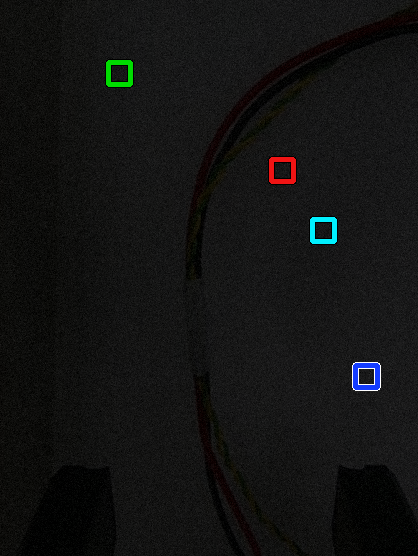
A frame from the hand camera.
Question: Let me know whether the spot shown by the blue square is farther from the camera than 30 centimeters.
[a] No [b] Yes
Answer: [a]

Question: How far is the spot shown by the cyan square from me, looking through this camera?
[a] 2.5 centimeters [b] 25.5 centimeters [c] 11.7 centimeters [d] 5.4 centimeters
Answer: [c]

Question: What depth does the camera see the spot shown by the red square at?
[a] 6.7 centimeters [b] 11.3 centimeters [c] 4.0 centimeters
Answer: [b]

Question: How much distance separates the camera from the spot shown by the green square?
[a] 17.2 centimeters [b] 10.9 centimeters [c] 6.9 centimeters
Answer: [b]

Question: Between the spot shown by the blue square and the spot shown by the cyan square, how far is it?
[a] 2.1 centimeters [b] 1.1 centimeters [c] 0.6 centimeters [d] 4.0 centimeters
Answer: [d]

